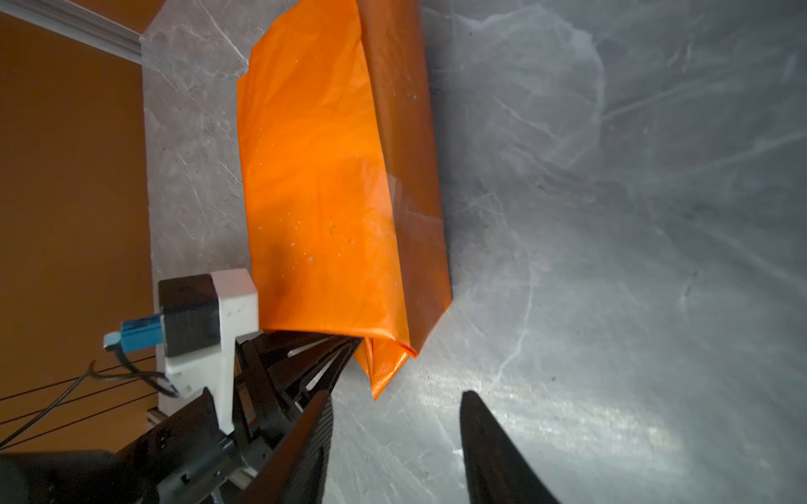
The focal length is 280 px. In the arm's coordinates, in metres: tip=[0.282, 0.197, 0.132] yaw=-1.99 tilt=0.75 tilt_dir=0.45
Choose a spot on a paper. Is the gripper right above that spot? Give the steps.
Paper: at (323, 183)
Going straight down, the gripper lands at: (493, 319)
Error right in the image: about -0.078 m
Error up in the image: about 0.084 m
Image right, in the arm's axes = (cos(yaw), sin(yaw)) = (cos(-1.99), sin(-1.99)) = (-0.407, -0.913)
Image up, in the arm's axes = (-sin(yaw), cos(yaw)) = (0.913, -0.407)
Move = error right * image right + error up * image up = -0.078 * (-0.407, -0.913) + 0.084 * (0.913, -0.407) = (0.108, 0.037) m
Goal = tip + move = (0.282, 0.197) + (0.108, 0.037) = (0.390, 0.234) m
Distance to move = sqrt(0.108^2 + 0.037^2) = 0.114 m
Lined up (within 0.02 m)? 0.114 >= 0.02, so no
